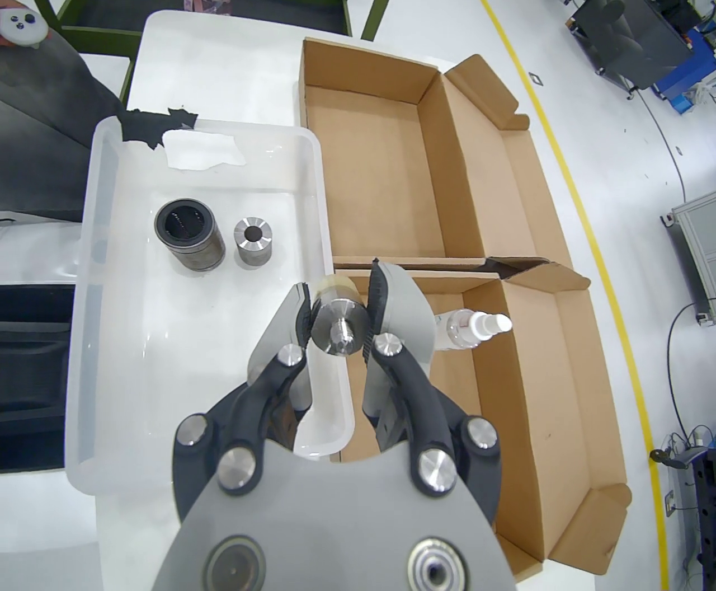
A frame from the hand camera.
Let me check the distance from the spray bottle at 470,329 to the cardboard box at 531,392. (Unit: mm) 150 mm.
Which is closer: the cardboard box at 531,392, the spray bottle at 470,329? The spray bottle.
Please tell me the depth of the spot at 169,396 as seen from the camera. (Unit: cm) 26.4 cm.
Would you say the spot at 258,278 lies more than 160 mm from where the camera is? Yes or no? Yes.
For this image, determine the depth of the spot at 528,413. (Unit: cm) 29.0 cm.
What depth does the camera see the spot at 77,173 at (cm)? 47.3 cm.
